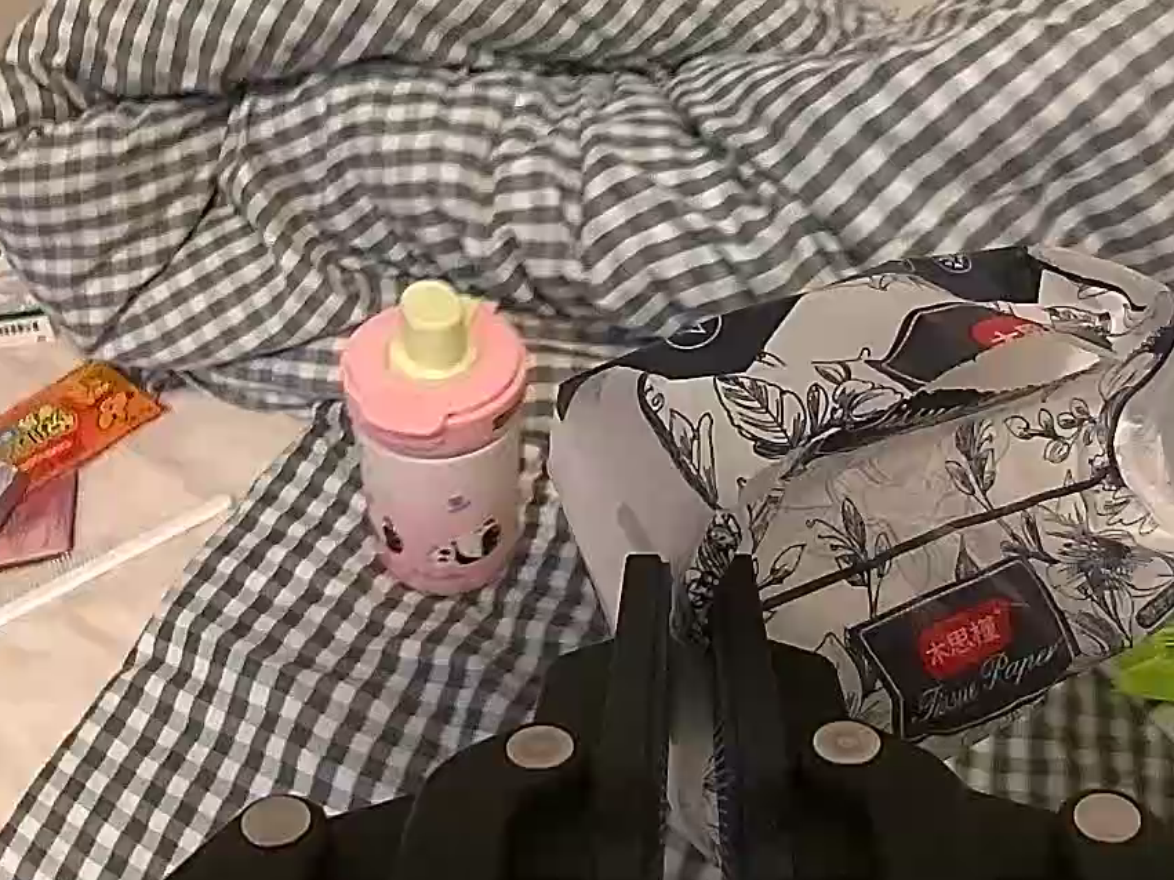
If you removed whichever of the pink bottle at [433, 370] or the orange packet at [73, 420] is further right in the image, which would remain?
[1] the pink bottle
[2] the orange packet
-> 2
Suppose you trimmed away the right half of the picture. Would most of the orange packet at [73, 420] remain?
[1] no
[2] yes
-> 2
